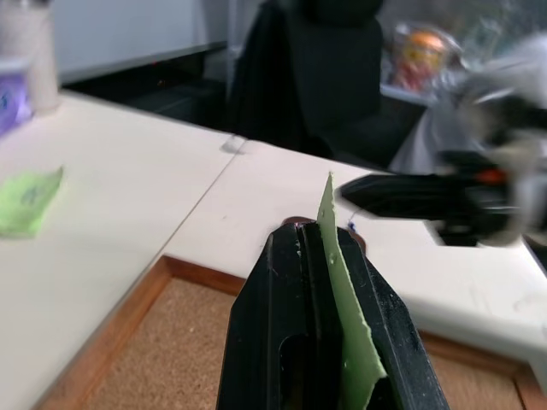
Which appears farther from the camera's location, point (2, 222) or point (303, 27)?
point (303, 27)

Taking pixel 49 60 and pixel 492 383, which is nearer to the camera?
pixel 492 383

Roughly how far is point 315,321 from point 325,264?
0.048ft

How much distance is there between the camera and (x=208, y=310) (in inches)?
10.08

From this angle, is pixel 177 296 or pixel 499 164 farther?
pixel 177 296

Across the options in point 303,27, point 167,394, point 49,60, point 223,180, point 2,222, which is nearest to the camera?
point 167,394

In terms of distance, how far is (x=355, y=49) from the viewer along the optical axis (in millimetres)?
892

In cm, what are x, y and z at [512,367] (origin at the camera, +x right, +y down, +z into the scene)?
(19.0, 13.0, 26.6)

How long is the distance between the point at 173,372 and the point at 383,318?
19.1 centimetres

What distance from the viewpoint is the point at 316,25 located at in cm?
79.9

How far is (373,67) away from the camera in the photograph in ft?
3.167

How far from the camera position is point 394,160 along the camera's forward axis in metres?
0.805

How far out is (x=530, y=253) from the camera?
0.415 metres

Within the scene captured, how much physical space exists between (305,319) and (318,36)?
34.12 inches

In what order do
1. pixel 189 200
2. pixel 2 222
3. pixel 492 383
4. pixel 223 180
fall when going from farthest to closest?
pixel 223 180
pixel 189 200
pixel 2 222
pixel 492 383

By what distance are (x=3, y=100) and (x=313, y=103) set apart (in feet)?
2.029

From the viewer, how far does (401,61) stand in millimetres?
1151

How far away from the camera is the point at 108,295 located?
0.829 feet

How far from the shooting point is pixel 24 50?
0.474 m

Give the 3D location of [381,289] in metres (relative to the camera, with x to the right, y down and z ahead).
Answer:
(0.022, 0.017, 0.067)

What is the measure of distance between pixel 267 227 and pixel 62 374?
22.9 centimetres

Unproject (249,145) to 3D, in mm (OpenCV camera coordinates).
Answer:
(-41, -100, 558)

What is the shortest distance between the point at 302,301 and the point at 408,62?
1278 millimetres
